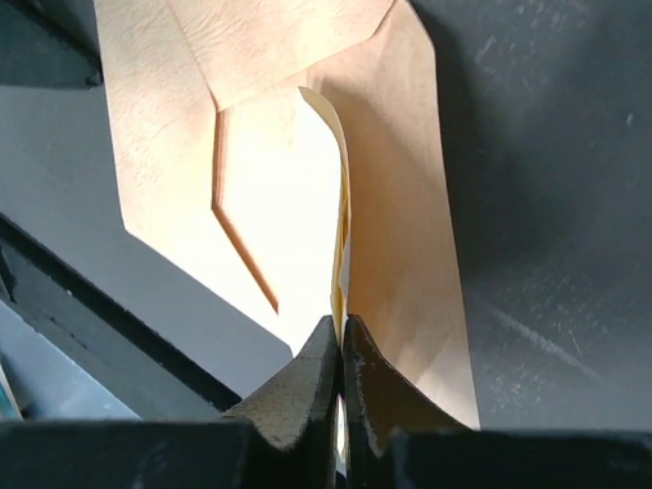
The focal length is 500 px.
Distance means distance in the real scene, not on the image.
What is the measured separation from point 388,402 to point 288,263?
12.4 cm

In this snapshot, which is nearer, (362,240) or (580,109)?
(580,109)

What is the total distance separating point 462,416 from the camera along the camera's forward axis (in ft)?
0.63

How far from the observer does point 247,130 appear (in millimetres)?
175

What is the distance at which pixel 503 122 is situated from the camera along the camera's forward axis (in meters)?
0.12

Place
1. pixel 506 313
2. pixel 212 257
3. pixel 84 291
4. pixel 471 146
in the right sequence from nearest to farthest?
1. pixel 471 146
2. pixel 506 313
3. pixel 212 257
4. pixel 84 291

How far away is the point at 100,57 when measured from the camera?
7.83 inches

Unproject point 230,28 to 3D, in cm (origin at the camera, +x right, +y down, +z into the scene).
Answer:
(-2.9, -6.5, 15.4)

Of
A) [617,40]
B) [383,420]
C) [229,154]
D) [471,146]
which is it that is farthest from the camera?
[229,154]

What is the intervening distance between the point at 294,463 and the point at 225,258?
0.19m

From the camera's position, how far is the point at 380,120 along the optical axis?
139mm

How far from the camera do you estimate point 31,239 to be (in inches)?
14.88

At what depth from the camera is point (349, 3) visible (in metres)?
0.13

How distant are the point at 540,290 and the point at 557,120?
0.05 metres

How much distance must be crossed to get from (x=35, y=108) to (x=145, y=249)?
0.09m

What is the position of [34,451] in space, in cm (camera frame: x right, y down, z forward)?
(-1.9, 1.3, 3.3)

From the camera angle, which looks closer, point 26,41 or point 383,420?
point 383,420

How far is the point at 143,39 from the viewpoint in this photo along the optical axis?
0.18 meters

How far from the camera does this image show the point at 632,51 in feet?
0.32

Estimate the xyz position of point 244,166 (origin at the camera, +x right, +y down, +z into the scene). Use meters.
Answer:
(-0.029, -0.028, 0.185)

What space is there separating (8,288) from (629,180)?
47.7cm

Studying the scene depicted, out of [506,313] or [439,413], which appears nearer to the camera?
[439,413]

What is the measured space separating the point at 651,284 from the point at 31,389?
2.466 feet
